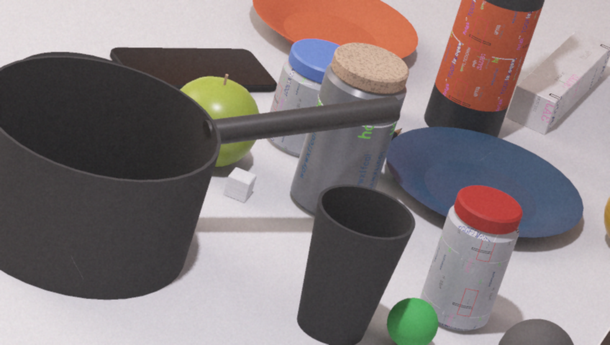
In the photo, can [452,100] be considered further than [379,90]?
Yes

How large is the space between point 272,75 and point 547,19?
429mm

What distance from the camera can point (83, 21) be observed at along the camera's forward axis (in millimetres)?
2405

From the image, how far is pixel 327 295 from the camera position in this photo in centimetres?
198.7

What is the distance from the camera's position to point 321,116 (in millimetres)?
2075

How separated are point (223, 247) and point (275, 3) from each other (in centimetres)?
49.1

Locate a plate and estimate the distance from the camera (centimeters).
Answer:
[340, 22], 255.0 centimeters

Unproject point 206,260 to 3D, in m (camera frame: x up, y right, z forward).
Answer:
(-0.075, -0.084, 2.076)

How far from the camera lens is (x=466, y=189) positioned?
2.061 m

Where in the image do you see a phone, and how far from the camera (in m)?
(198, 65), 2.369 m

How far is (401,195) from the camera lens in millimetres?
2266

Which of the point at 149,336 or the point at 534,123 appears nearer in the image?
the point at 149,336

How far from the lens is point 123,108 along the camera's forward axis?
210.5 centimetres

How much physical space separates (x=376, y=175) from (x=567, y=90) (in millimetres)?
362

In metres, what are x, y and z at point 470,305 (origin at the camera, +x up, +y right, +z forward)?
(-0.112, 0.140, 2.066)

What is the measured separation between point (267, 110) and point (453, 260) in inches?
14.14

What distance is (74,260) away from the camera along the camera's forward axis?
195.6 centimetres

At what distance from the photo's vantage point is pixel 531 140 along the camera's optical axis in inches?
95.95

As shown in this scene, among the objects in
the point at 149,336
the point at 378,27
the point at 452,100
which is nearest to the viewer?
the point at 149,336
